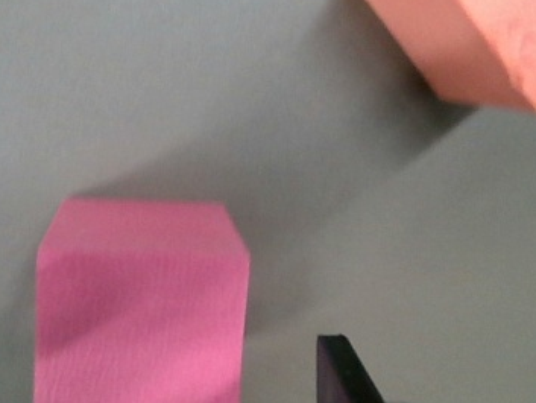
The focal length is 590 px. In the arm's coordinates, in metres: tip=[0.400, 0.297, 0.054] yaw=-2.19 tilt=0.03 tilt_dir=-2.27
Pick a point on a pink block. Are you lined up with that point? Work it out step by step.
Pink block: at (141, 282)
Going straight down, the gripper lands at: (145, 338)
Gap right in the picture ≈ -0.001 m
Gap up in the picture ≈ 0.017 m
Picture right, in the arm's axes = (cos(yaw), sin(yaw)) = (cos(-2.19), sin(-2.19)) = (-0.580, -0.814)
Picture up, in the arm's axes = (-sin(yaw), cos(yaw)) = (0.814, -0.580)
Move = gap right × picture right + gap up × picture up = -0.001 × (-0.580, -0.814) + 0.017 × (0.814, -0.580) = (0.014, -0.009) m
New position = tip + move = (0.400, 0.297) + (0.014, -0.009) = (0.414, 0.288) m
Distance to move = √(0.014² + (-0.009)²) = 0.017 m
Lined up (within 0.02 m)? 0.017 < 0.02, so yes
